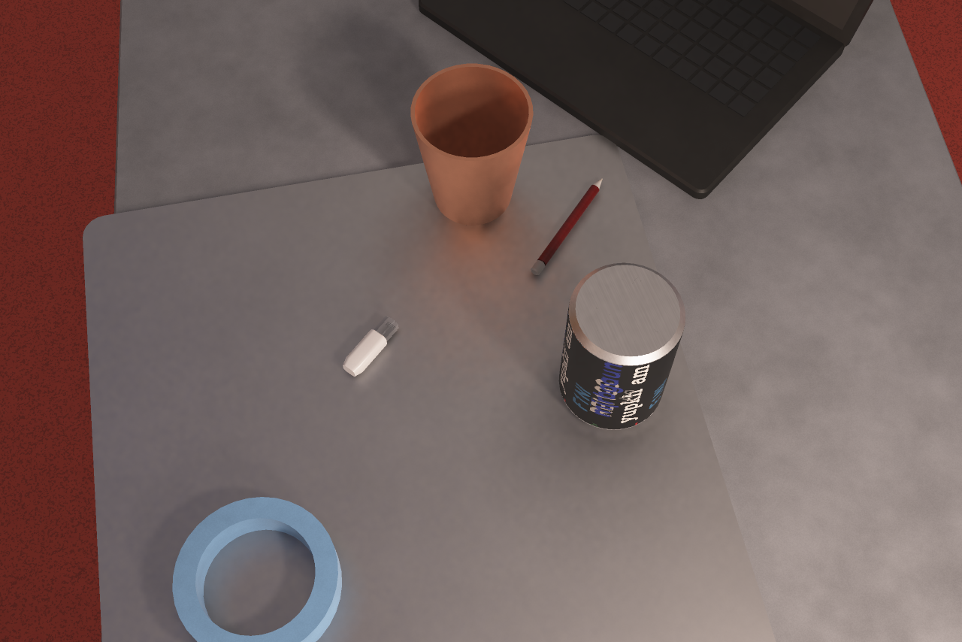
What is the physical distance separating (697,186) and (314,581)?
0.416 metres

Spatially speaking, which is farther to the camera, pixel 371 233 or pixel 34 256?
pixel 34 256

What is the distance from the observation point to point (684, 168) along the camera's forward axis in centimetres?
90.5

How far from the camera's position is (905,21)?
202.6 centimetres

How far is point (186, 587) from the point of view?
0.733 metres

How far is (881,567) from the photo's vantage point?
76.7 centimetres

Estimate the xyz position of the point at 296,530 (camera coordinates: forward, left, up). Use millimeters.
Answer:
(751, 120, -136)

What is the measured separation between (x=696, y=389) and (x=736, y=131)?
8.92 inches

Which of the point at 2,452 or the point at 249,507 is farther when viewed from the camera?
the point at 2,452

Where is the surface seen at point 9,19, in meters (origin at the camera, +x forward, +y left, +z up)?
(2.027, 0.825, 0.528)

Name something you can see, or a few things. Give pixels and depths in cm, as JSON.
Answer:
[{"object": "can", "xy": [619, 344], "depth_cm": 71.9}, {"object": "cup", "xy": [472, 128], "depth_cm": 88.6}]

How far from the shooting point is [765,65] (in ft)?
3.130

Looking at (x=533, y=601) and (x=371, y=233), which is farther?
(x=371, y=233)

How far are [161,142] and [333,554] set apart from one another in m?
0.384

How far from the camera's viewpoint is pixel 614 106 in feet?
3.064

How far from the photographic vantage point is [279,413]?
81.6cm

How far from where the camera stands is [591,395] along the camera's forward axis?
0.768 metres

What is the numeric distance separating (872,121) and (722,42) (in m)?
0.138
